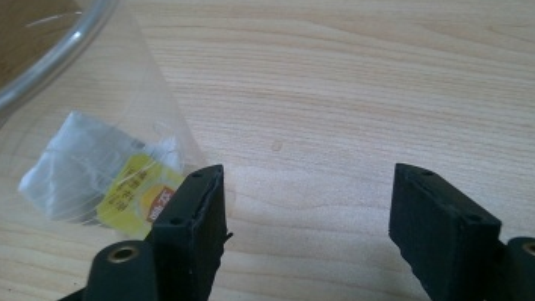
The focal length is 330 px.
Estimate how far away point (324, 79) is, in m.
0.166
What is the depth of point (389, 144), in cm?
14.1
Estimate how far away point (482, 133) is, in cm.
13.7
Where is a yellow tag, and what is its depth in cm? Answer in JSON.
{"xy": [145, 183], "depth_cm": 12.0}
